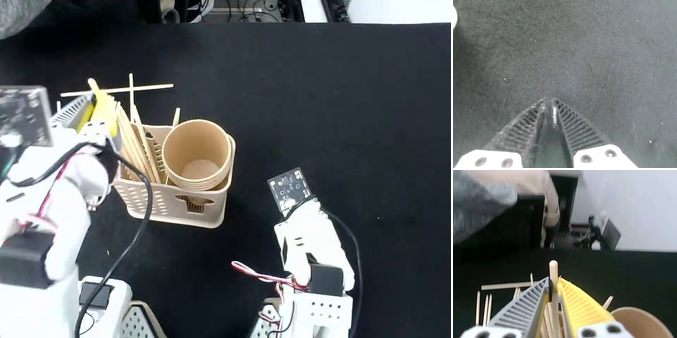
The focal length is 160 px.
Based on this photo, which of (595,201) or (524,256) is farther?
(595,201)

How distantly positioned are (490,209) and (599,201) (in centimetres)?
128.4

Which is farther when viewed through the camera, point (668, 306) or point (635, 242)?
point (635, 242)

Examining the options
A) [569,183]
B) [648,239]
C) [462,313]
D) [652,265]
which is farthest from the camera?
[569,183]

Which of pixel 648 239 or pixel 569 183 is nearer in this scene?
pixel 648 239

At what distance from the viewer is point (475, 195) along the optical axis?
252 millimetres

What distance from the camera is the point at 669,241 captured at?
2.543 ft

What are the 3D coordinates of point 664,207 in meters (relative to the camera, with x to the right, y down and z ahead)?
(0.513, -0.220, 0.793)

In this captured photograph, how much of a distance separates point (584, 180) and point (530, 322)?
53.87 inches

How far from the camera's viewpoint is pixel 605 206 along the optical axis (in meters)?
1.32

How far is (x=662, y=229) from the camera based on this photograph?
0.81 meters

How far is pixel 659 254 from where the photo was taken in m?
0.57

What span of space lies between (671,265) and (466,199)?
24.02 inches

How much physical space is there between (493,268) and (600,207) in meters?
1.18

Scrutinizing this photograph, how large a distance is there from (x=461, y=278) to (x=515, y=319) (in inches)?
15.66

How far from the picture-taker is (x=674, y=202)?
0.74m

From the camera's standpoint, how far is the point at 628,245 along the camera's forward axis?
1.09 meters

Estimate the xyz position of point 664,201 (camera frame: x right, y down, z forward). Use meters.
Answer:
(0.513, -0.252, 0.793)

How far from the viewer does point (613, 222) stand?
1.24m

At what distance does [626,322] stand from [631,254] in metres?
0.40

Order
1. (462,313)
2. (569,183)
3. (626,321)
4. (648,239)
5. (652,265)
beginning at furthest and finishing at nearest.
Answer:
(569,183), (648,239), (652,265), (462,313), (626,321)

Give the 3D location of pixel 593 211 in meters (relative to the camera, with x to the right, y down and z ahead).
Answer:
(0.298, -0.374, 1.487)

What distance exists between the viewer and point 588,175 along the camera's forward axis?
1269 mm
